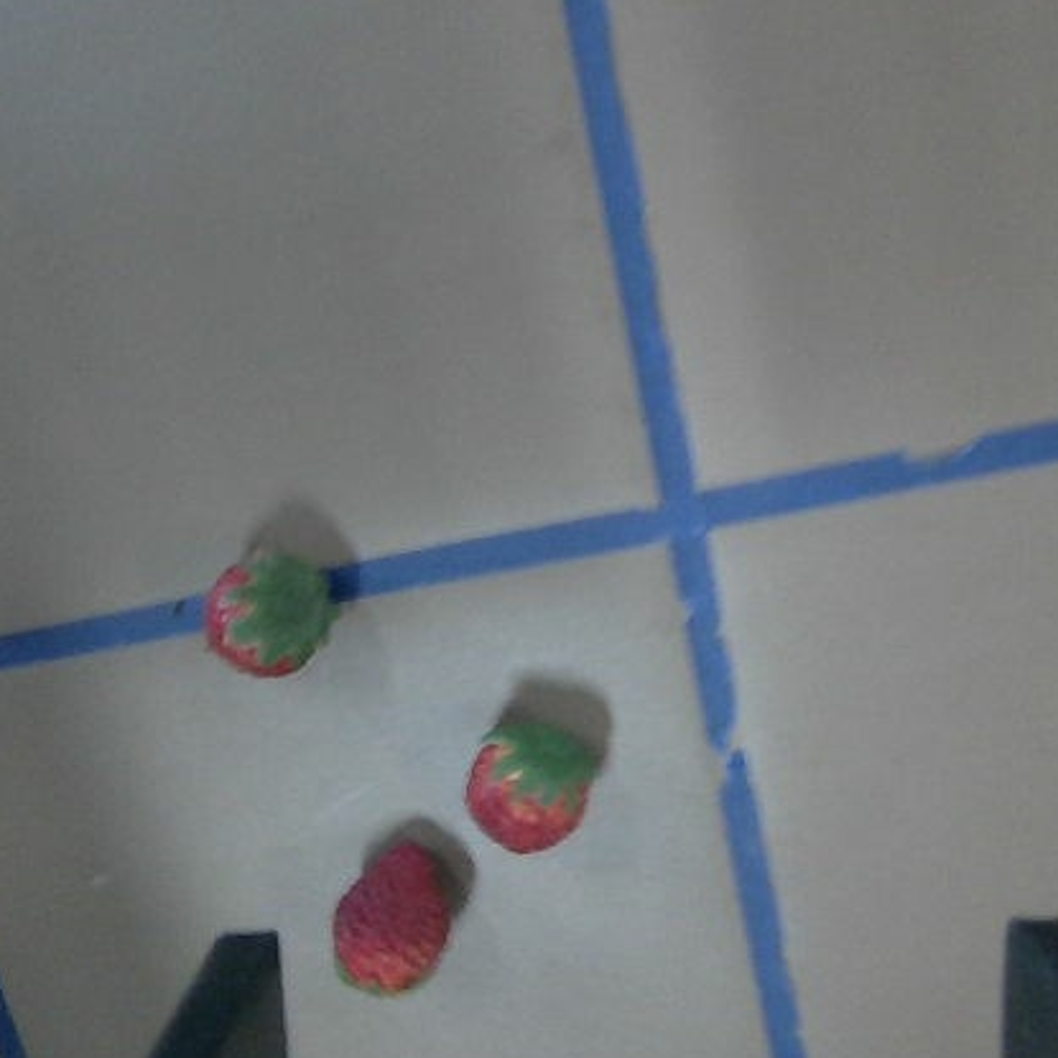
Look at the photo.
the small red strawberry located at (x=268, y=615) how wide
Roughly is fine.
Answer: 3 cm
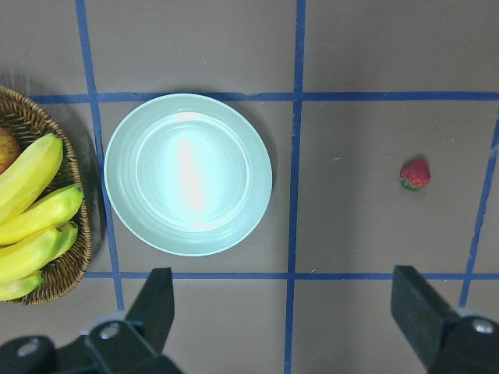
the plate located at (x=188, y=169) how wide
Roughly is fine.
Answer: 19 cm
